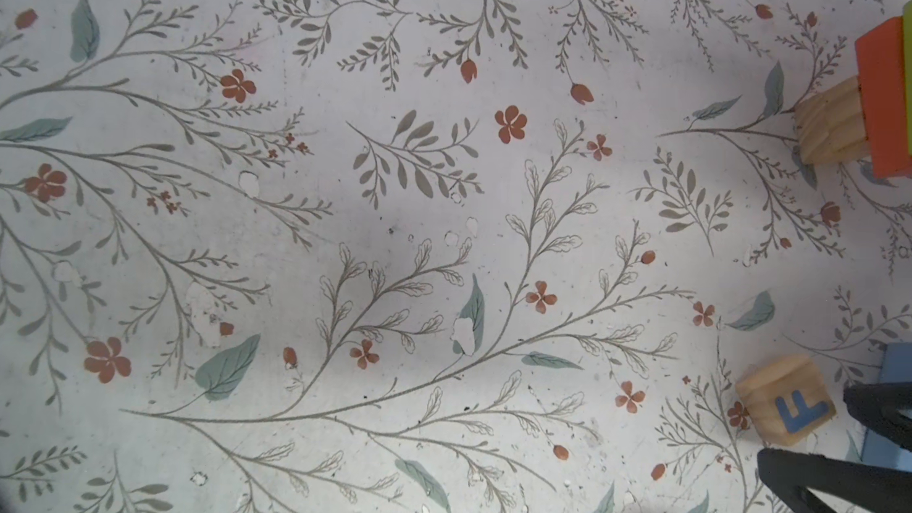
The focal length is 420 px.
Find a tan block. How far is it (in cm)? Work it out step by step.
Pixel: (783, 392)
Opposite edges: (752, 419), (824, 381)
Size in the image = √((824 − 752)² + (419 − 381)²) = 81 px
Actual size ≈ 3.6 cm
Distance from the camera = focal length × actual size ÷ size in the image = 420 × 3.6 ÷ 81 = 18.7 cm
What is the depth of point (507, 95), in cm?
20.3
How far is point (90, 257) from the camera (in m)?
0.18
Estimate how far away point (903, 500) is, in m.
0.13
